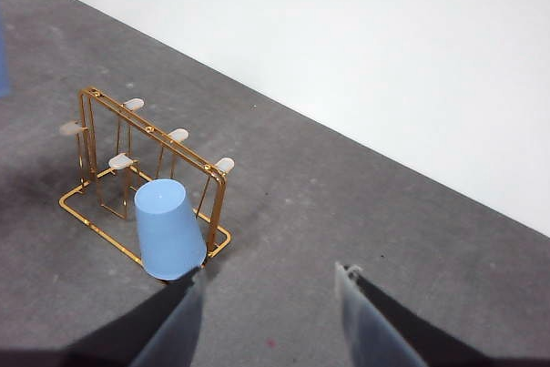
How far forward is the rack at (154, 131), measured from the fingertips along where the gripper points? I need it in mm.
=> 386 millimeters
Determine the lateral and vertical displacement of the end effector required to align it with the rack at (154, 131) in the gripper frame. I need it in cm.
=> 15.2 centimeters to the left, 3.5 centimeters down
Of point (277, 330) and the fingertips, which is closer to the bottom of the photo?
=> point (277, 330)
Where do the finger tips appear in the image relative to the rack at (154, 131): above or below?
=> below
